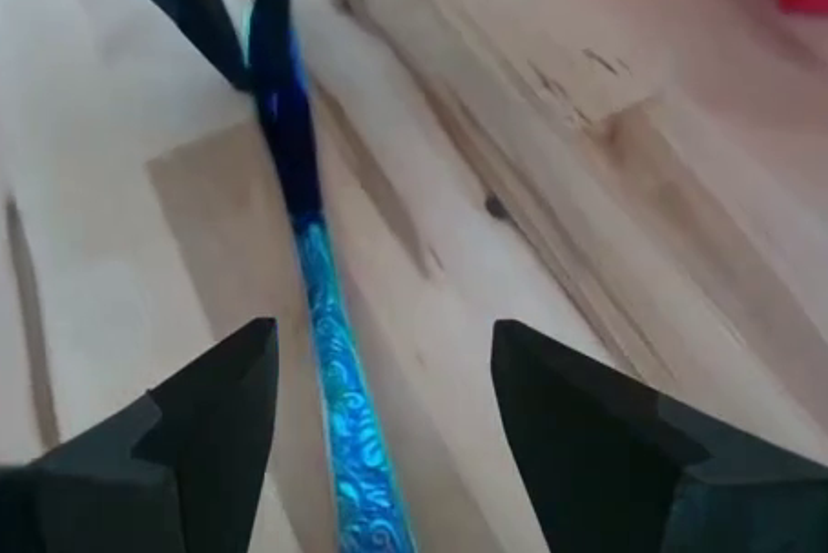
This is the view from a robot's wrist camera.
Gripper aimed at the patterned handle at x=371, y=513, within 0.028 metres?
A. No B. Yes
A
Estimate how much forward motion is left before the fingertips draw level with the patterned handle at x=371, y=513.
0.015 metres
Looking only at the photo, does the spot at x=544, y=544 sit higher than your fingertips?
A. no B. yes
A
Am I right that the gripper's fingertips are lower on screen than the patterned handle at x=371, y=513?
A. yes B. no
B
